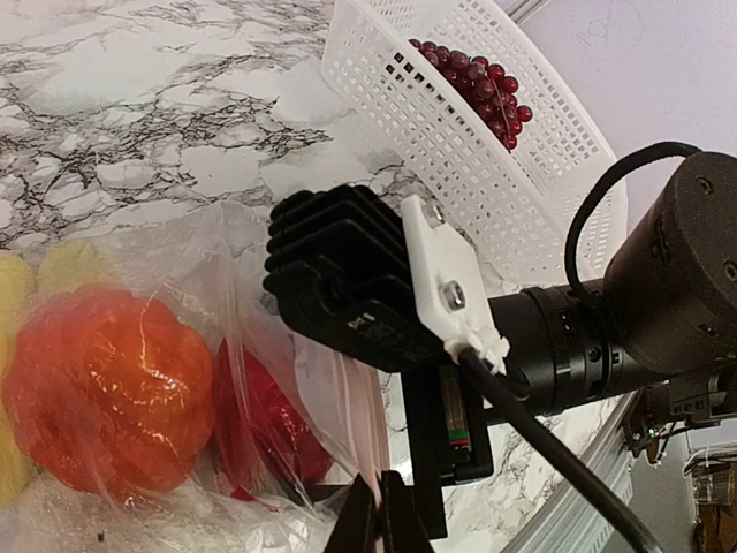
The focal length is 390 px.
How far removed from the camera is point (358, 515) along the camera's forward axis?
0.070m

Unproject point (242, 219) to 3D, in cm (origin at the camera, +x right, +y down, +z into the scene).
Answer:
(-8.6, -4.1, 23.7)

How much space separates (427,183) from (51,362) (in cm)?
30.2

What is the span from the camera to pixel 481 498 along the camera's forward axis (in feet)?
0.903

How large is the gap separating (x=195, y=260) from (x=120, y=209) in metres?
0.060

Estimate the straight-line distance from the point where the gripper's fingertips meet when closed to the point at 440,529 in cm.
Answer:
3.7

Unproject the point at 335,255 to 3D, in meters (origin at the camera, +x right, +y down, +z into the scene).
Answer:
(-0.008, -0.006, 0.078)

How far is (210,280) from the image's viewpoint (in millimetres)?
212

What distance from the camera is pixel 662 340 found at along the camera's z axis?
3.92 inches

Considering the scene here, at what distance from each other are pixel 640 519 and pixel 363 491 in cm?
59.4

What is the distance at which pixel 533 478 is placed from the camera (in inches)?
12.35

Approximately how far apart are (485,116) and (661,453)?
0.589m

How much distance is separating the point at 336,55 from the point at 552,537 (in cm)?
48.6

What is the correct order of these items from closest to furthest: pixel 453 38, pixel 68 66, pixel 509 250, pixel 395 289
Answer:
pixel 395 289
pixel 68 66
pixel 509 250
pixel 453 38

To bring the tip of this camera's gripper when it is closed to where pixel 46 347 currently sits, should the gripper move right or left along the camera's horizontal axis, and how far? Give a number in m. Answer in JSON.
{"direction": "left", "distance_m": 0.131}

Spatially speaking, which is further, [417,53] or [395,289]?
[417,53]

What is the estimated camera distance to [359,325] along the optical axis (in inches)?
3.21

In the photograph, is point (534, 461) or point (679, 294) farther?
point (534, 461)

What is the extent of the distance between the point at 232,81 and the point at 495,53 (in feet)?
1.024

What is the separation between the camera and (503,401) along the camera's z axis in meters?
0.076

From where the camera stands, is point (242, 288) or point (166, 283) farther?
point (242, 288)

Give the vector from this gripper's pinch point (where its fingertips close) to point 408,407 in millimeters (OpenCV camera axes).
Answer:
(10, -11, 36)

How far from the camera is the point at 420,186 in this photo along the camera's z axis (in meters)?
0.343

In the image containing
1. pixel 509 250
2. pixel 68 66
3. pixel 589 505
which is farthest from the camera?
pixel 589 505

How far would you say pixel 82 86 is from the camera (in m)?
0.198

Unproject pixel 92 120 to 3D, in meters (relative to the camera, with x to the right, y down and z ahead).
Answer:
(-0.191, -0.111, 0.198)

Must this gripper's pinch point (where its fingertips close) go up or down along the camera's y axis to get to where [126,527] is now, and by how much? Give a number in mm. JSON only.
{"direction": "down", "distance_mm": 64}
